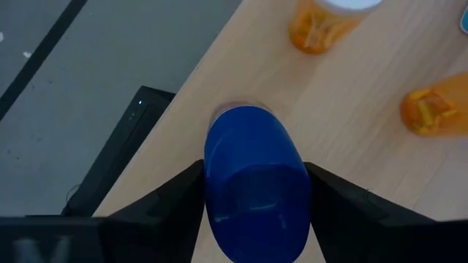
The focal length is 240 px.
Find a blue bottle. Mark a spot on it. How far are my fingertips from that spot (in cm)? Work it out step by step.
Where the fingertips would meet: pixel (257, 175), depth: about 11.0 cm
Blue bottle: pixel (252, 178), depth: about 7.9 cm
Forward = object depth - fingertip depth = 7.9 - 11.0 = -3.1 cm
Right of the fingertips: about -0.4 cm
Down from the fingertips: about -0.4 cm
Distance = sqrt(forward^2 + right^2 + down^2) = sqrt((-3.1)^2 + (-0.4)^2 + (-0.4)^2) = 3.2 cm
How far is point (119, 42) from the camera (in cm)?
116.7
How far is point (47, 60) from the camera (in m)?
1.171
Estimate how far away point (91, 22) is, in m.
1.176
